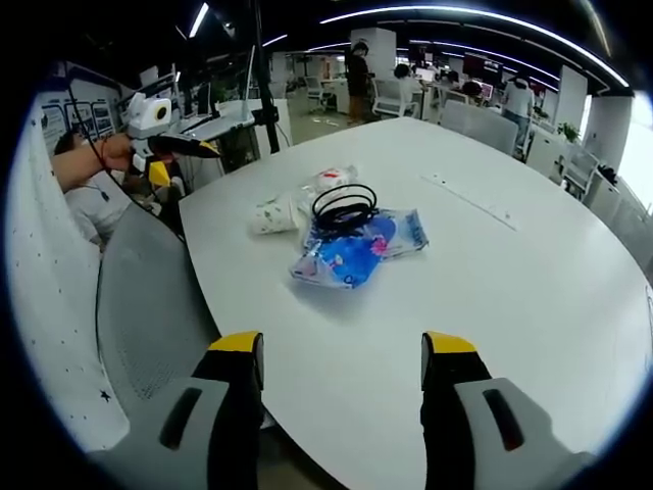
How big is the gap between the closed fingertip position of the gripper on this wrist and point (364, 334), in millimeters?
150

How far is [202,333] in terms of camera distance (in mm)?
280

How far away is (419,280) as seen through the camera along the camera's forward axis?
1.024 feet

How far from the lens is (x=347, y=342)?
0.25 metres

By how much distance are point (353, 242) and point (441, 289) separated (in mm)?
157

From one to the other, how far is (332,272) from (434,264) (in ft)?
0.60

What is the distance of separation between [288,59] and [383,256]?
19.314 ft

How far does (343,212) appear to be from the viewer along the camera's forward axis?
408 millimetres

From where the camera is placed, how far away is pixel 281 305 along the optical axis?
294 millimetres

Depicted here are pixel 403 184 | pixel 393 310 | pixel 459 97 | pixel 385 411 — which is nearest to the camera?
pixel 385 411

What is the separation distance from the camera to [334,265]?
0.956ft

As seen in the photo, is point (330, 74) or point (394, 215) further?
point (330, 74)

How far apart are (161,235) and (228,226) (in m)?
0.16

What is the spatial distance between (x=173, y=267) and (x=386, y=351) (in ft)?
1.29

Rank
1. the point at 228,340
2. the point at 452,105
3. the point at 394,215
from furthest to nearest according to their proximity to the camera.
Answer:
the point at 452,105, the point at 394,215, the point at 228,340

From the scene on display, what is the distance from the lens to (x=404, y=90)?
2247 mm

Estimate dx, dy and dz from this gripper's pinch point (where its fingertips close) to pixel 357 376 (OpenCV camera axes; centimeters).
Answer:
(1.3, 10.9, 9.3)

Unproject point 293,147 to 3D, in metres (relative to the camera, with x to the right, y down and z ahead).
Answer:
(-0.160, -0.332, 0.724)

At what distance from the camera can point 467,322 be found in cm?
25.3

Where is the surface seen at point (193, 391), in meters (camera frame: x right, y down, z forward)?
(-0.051, 0.055, 0.049)

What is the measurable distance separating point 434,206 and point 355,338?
33.0cm

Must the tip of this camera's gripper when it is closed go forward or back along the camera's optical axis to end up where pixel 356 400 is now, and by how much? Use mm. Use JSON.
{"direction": "forward", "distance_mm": 70}

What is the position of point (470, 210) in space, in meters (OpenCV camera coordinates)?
(0.308, -0.065, 0.427)

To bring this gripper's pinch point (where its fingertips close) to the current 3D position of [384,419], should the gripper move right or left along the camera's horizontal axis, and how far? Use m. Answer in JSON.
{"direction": "right", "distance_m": 0.042}

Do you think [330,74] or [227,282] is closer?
[227,282]

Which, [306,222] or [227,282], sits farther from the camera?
[306,222]

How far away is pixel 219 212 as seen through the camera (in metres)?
0.47
